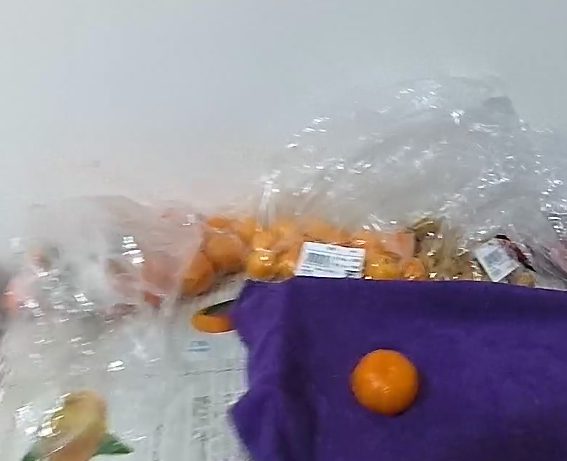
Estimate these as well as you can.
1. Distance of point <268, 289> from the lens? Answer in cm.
approximately 36.4 cm
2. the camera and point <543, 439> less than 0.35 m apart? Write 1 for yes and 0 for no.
1
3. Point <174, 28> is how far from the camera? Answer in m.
approximately 0.407 m
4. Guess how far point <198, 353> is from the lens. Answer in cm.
approximately 33.8 cm
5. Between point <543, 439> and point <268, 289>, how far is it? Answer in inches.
approximately 9.5 in
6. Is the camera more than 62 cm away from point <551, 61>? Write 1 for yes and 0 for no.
0
